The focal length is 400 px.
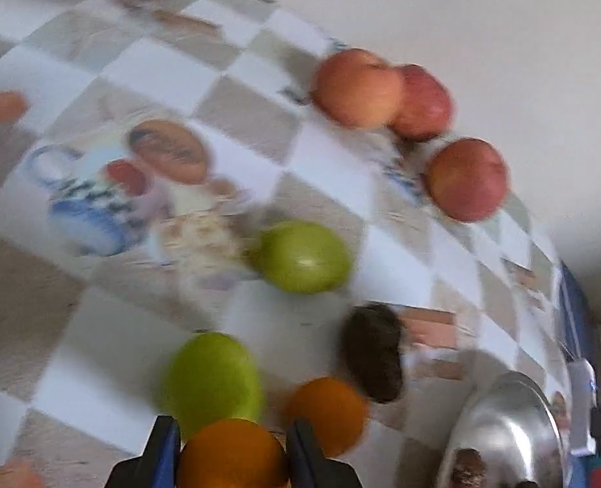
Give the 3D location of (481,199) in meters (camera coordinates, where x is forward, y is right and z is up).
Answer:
(0.324, 0.158, 0.044)

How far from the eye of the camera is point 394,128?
0.367 m

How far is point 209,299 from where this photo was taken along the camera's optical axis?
18.9 centimetres

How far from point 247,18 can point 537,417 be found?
17.50 inches

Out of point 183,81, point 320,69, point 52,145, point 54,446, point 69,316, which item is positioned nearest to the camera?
point 54,446

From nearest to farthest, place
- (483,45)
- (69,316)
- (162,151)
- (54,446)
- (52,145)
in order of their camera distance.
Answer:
1. (54,446)
2. (69,316)
3. (52,145)
4. (162,151)
5. (483,45)

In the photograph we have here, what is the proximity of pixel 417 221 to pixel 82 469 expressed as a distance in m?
0.281

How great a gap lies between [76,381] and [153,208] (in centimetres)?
9.4

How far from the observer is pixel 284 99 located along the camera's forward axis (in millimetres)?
292

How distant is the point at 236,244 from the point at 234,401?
0.096 metres

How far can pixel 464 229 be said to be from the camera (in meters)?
0.364

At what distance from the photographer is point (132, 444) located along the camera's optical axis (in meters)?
0.138

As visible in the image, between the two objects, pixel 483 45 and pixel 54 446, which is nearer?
pixel 54 446

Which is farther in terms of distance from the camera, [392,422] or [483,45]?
[483,45]

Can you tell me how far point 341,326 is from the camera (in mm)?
227

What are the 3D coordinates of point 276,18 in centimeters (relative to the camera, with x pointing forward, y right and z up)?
(36.9, -1.4, 23.7)

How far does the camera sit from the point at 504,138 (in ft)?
1.475

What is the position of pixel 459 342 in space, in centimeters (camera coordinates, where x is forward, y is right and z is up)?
(27.9, 12.2, -6.8)

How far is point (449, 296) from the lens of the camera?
11.46 inches

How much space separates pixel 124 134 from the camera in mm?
203

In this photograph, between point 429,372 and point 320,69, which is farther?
point 320,69

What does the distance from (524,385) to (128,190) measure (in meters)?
0.310

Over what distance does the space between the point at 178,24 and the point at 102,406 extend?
0.287 metres
